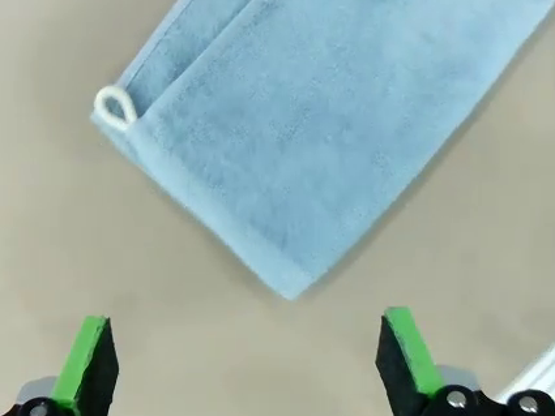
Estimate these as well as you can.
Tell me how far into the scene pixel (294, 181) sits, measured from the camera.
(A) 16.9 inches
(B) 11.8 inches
B
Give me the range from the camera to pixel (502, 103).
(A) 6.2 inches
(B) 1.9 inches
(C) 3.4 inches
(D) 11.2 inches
D
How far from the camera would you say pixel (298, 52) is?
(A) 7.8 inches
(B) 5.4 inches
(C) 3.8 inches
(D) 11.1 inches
D
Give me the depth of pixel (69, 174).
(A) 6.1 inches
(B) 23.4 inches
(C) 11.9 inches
C
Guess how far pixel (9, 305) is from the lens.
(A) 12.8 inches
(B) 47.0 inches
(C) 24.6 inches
A
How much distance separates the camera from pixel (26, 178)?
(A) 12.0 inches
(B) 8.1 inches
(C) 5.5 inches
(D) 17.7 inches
A
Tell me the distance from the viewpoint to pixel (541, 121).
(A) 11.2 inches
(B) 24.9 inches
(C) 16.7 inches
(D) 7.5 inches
A
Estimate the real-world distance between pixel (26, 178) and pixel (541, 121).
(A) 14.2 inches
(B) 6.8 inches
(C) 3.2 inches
A
